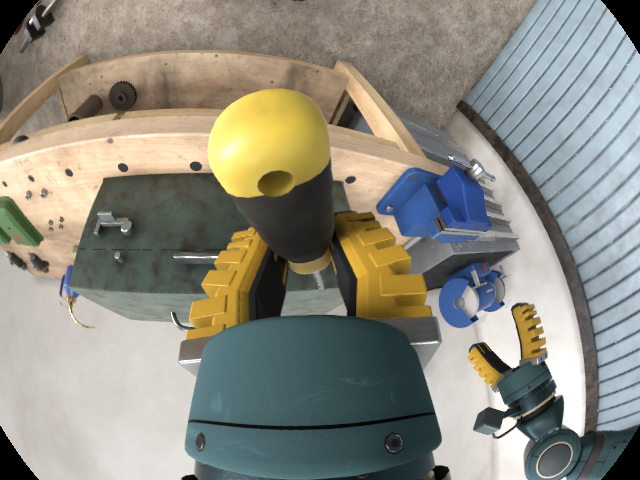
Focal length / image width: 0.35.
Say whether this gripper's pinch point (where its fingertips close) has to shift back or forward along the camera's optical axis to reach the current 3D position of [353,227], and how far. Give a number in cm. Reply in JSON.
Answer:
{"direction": "back", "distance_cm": 1.7}

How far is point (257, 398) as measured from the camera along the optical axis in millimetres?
30

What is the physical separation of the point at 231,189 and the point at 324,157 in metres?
0.02

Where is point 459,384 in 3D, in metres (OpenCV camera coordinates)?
(0.722, 0.748, 0.823)

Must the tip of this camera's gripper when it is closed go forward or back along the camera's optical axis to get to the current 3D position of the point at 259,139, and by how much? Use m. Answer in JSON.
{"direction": "back", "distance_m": 0.077}

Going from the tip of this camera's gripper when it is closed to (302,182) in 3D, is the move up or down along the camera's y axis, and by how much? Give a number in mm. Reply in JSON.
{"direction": "up", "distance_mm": 21}

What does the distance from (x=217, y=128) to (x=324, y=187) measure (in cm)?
3.3

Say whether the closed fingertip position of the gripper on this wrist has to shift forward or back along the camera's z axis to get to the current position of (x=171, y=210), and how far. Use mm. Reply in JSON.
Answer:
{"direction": "forward", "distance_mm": 118}

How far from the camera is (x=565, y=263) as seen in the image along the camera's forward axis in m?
0.55

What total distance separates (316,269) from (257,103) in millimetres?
95

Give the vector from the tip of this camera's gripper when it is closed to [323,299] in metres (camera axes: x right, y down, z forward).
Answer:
(0.012, 0.075, 0.183)

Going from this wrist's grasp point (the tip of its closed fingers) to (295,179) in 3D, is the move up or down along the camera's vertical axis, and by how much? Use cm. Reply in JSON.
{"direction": "up", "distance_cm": 2.1}

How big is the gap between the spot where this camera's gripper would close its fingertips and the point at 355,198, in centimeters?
30.6

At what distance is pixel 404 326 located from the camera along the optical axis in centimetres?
5.5

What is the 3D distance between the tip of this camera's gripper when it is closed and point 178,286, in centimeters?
16.8

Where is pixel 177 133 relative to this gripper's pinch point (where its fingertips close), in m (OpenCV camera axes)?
(-0.168, -0.138, 0.096)

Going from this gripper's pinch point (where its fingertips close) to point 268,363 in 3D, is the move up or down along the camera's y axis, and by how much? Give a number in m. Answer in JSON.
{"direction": "down", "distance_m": 0.016}

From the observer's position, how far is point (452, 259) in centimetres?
62.8

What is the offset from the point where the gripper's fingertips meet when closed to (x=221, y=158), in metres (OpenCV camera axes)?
(-0.014, -0.025, -0.075)

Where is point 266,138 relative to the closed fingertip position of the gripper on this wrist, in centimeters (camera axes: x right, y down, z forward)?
(-0.4, -2.8, -7.7)
